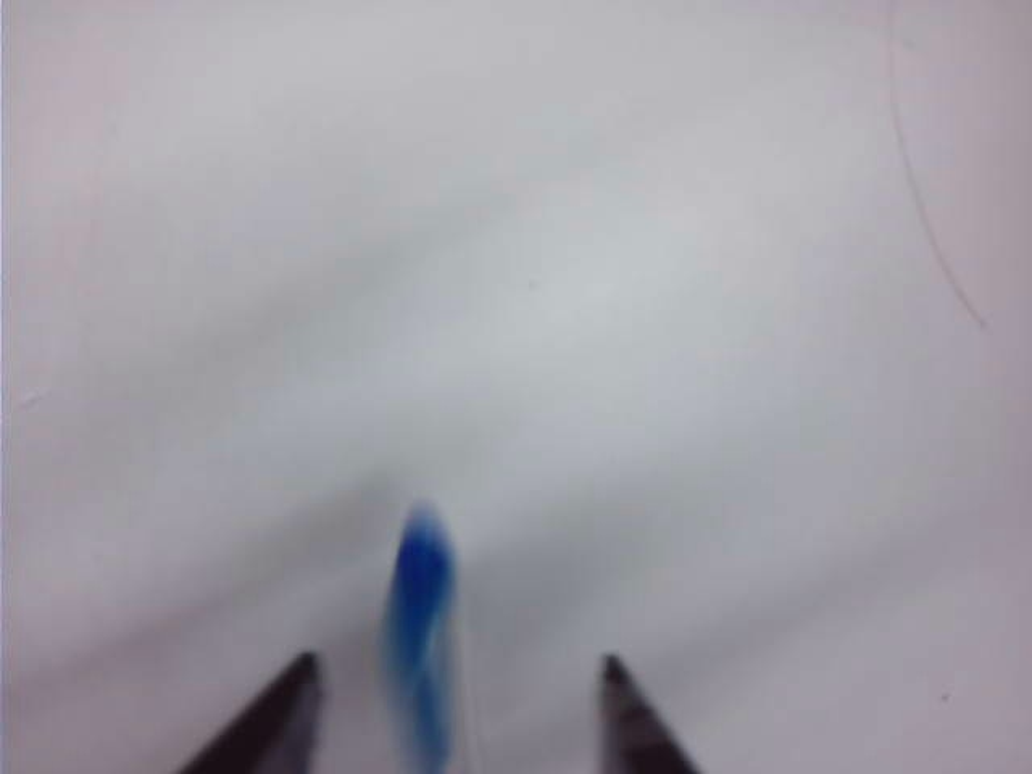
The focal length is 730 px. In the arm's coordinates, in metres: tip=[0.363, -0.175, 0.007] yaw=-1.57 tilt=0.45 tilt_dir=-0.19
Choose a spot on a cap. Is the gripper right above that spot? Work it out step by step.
Cap: pixel (423, 620)
Spot straight below the gripper: (459, 554)
Error right in the image ≈ -0.007 m
Error up in the image ≈ -0.014 m
Image right, in the arm's axes = (cos(yaw), sin(yaw)) = (cos(-1.57), sin(-1.57)) = (0.001, -1.000)
Image up, in the arm's axes = (-sin(yaw), cos(yaw)) = (1.000, 0.001)
Move = error right × image right + error up × image up = -0.007 × (0.001, -1.000) + (-0.014) × (1.000, 0.001) = (-0.014, 0.007) m
New position = tip + move = (0.363, -0.175) + (-0.014, 0.007) = (0.349, -0.168) m
Length of the move = √((-0.014)² + 0.007²) = 0.016 m
Lined up (within 0.02 m)? 0.016 < 0.02, so yes
